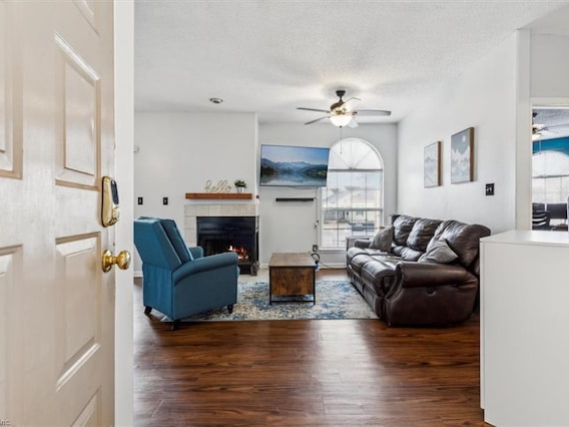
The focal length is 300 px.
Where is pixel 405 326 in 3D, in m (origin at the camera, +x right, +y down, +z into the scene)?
(1.18, 1.10, 2.93)

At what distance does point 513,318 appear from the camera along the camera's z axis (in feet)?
5.01

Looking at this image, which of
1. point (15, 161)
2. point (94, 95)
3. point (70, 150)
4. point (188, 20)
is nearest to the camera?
point (15, 161)

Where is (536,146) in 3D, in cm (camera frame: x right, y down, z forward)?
(596, -157, 696)

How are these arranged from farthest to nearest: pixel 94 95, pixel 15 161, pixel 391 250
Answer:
1. pixel 391 250
2. pixel 94 95
3. pixel 15 161

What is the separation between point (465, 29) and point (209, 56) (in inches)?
98.7

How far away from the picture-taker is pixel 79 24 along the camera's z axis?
2.29ft

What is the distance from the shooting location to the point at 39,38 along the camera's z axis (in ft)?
1.78

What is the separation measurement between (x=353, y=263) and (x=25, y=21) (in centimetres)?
396

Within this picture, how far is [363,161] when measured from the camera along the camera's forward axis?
598cm

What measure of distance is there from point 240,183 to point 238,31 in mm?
2713

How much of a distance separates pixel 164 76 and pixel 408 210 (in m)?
4.33

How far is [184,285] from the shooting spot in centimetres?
296

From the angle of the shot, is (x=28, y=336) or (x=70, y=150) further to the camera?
(x=70, y=150)

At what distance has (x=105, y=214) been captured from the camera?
83 cm

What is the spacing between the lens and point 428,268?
2.85m

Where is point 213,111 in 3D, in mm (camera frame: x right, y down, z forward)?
(-1207, -1747, 5267)

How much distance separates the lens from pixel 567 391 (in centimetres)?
139

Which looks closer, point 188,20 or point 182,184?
point 188,20

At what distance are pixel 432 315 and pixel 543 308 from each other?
60.9 inches

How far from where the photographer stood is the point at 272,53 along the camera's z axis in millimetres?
3188

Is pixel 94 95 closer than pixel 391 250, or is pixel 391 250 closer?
pixel 94 95

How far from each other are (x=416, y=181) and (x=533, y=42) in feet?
8.15
